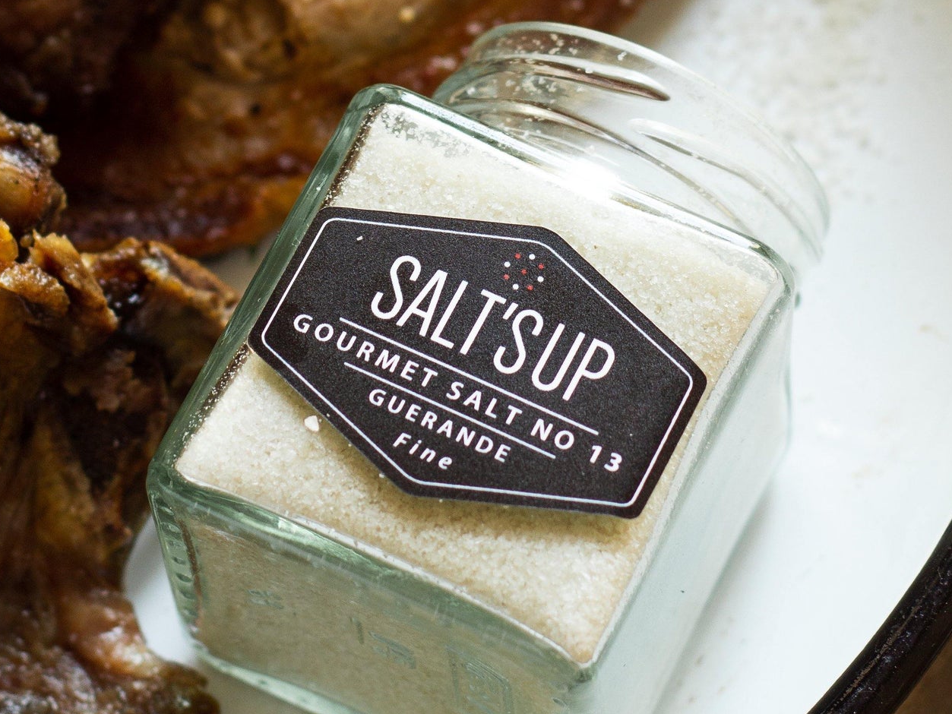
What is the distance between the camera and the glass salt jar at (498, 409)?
290 millimetres
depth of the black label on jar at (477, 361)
293 millimetres
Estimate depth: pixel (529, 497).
287 millimetres
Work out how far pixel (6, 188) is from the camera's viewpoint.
310 millimetres
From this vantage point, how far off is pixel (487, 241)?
297 millimetres
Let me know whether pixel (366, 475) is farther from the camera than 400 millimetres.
no
